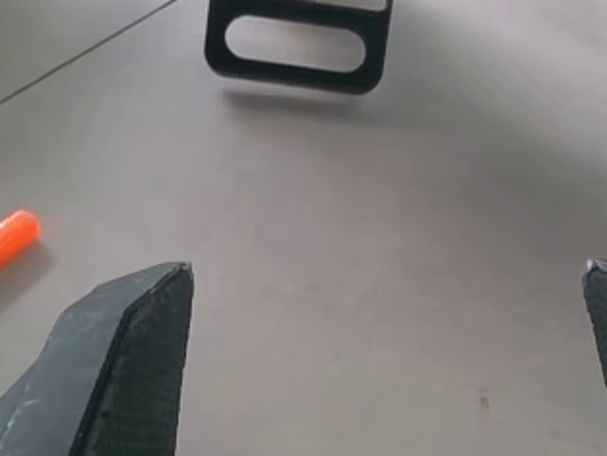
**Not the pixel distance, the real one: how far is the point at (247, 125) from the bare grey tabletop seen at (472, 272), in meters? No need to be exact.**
Estimated: 0.11 m.

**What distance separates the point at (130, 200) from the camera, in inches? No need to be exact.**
Maybe 11 in.

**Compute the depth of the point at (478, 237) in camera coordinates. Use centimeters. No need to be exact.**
28 cm.

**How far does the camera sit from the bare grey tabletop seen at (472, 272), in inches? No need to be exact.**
10 in from the camera.

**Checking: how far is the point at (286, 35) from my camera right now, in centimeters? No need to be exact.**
It's roughly 35 cm from the lens.

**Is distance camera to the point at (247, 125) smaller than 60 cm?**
yes

